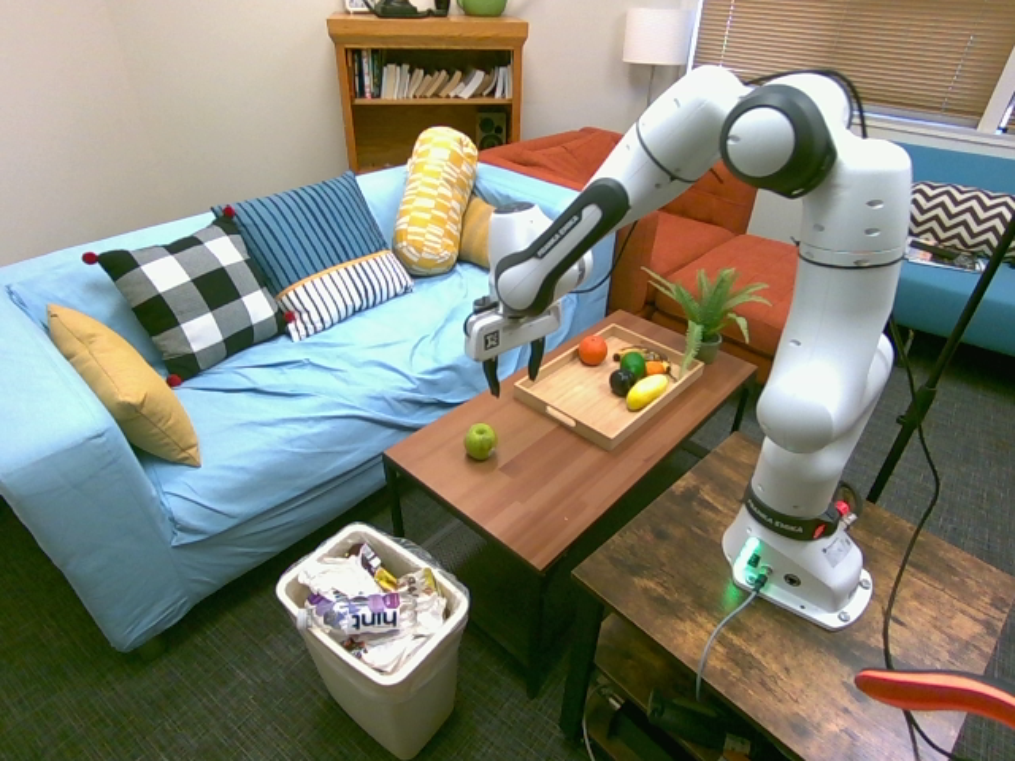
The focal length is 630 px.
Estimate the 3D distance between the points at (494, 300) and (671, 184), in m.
0.377
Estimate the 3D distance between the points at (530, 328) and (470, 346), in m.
0.124
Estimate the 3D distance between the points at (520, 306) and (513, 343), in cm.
20.1
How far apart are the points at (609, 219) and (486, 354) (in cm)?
36.7
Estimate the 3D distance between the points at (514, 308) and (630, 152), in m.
0.272
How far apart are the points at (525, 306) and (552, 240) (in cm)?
11.2
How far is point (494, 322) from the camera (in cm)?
108.2
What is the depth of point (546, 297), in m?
0.923
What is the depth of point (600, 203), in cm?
81.7
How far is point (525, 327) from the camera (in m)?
1.134
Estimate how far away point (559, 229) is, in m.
0.859
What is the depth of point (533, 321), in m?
1.142
